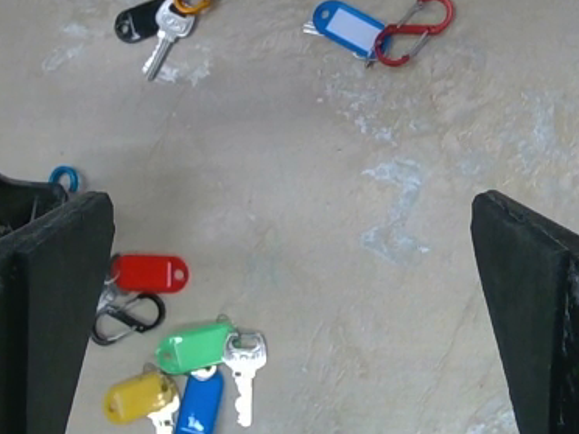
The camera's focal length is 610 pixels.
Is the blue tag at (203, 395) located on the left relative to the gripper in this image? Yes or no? Yes
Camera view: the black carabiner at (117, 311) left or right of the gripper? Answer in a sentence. In this image, the black carabiner at (117, 311) sits on the gripper's left.
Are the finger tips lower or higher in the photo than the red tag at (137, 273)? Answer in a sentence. In the photo, the finger tips appear higher than the red tag at (137, 273).
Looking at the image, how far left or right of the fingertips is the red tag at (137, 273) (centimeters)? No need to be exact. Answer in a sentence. The left-right offset of the red tag at (137, 273) with respect to the end effector is 9 cm left.
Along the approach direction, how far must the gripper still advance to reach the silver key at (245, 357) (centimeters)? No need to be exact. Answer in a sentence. The approach-axis offset between the TCP and the silver key at (245, 357) is 4 cm.
